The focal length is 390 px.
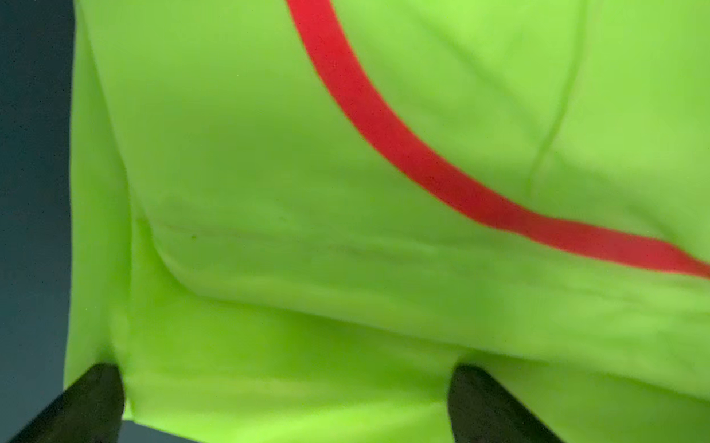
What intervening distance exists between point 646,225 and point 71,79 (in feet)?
0.41

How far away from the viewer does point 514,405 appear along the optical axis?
8.9 cm

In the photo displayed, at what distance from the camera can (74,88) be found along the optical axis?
7.7 centimetres

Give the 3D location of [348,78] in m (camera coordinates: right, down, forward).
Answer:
(-0.001, -0.025, 0.069)

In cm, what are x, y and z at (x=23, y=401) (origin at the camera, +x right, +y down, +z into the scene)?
(-12.0, 6.2, 12.8)

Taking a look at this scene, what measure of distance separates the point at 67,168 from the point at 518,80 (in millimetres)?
102

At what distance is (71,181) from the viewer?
0.276ft

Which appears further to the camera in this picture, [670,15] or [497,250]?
[497,250]

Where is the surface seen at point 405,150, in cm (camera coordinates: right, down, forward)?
(0.9, -1.3, 7.7)

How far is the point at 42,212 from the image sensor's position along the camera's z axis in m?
0.09

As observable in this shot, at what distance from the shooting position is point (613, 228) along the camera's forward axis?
3.35 inches

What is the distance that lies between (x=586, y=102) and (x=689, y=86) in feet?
0.05

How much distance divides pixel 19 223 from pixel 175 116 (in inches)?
2.62

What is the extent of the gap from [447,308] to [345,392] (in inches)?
1.21

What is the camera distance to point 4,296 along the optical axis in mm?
107

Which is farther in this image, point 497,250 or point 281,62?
point 497,250

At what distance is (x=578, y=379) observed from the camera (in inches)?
4.06

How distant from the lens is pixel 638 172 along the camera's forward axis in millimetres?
75

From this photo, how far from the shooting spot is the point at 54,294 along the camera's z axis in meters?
0.10
